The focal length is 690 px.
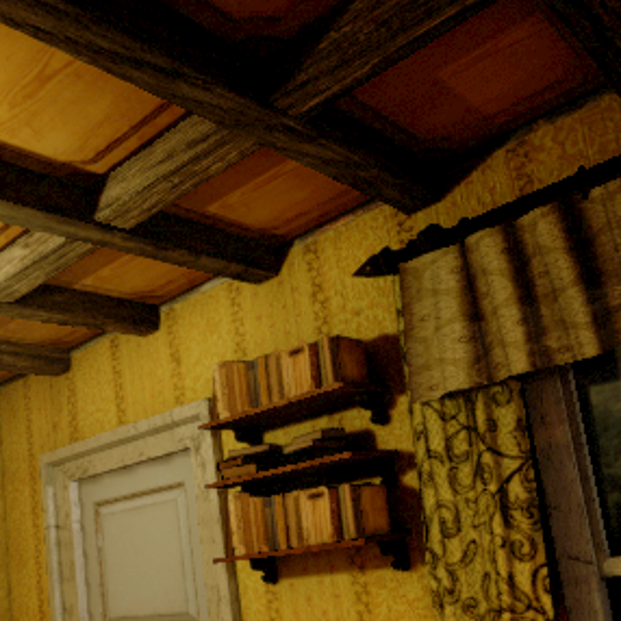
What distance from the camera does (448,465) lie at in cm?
221

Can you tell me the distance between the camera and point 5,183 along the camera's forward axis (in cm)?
227

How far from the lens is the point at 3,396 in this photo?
464 cm

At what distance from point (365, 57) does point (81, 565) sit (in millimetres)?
3255

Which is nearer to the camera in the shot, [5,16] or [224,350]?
[5,16]

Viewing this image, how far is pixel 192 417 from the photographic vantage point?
331cm

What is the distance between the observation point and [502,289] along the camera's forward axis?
2122 mm

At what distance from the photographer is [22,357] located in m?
3.95

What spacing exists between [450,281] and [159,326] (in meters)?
1.83

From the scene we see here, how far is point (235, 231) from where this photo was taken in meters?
2.94

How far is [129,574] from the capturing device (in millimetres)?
3610

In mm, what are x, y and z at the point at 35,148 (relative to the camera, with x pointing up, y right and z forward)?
(464, -811, 2240)

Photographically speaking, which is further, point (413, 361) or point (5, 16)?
point (413, 361)

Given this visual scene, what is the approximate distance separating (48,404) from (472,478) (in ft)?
9.65

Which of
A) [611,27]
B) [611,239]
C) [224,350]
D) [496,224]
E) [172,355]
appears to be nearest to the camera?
[611,27]

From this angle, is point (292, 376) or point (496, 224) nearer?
point (496, 224)

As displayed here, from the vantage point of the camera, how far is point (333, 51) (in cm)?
181

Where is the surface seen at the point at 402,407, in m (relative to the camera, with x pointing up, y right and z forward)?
(-0.37, 0.35, 2.57)

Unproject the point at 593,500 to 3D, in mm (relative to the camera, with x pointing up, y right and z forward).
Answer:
(-600, 893, 2058)

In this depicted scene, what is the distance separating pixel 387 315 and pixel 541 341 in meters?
0.77

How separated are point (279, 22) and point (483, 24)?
0.54 metres

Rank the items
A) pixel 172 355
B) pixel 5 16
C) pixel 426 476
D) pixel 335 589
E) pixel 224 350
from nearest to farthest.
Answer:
1. pixel 5 16
2. pixel 426 476
3. pixel 335 589
4. pixel 224 350
5. pixel 172 355

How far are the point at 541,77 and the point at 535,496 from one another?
1.28 metres
